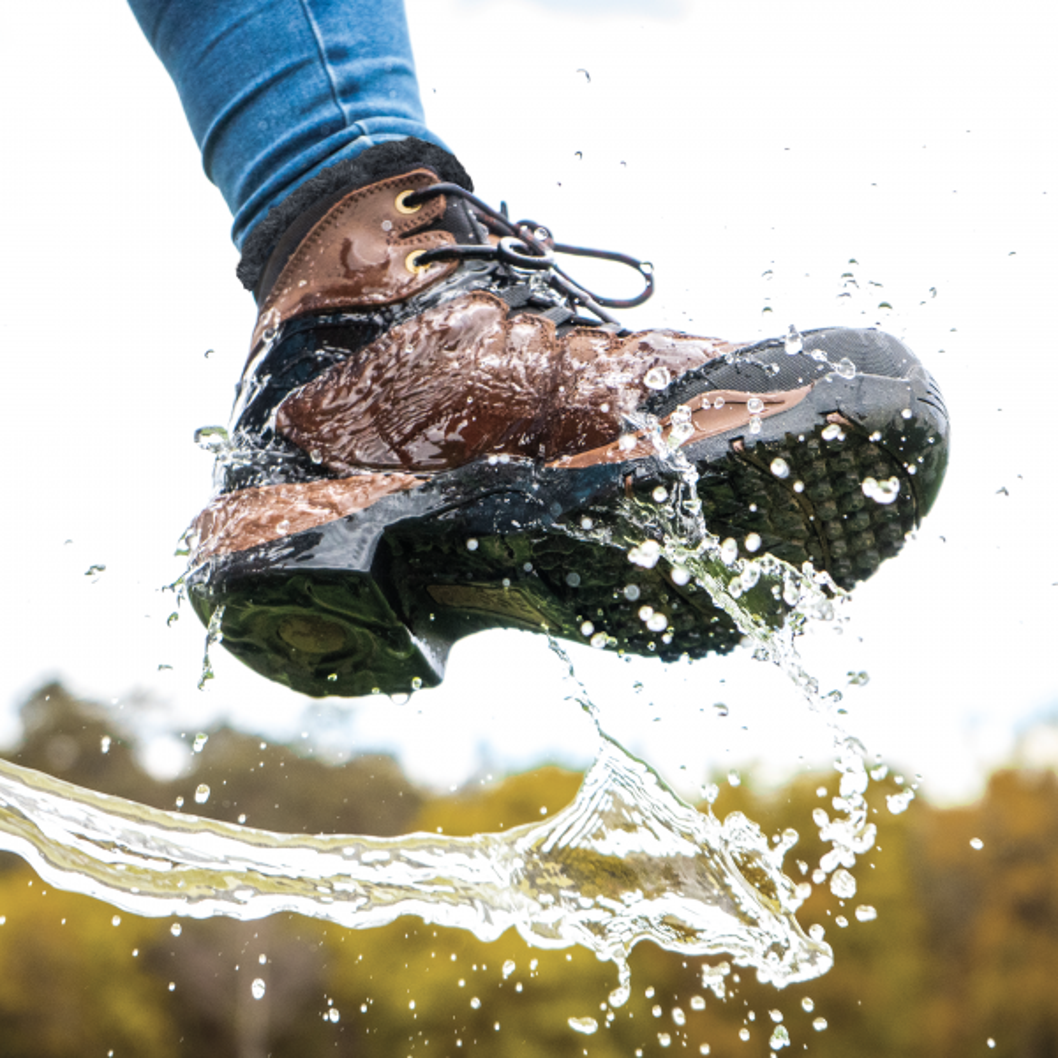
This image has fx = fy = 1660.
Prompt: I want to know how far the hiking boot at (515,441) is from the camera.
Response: 60.7 centimetres.

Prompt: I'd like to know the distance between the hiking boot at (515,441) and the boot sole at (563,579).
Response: 5.3 centimetres.

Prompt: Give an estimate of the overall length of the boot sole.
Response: 27.2 centimetres.

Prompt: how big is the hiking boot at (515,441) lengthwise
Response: 26.3 centimetres.

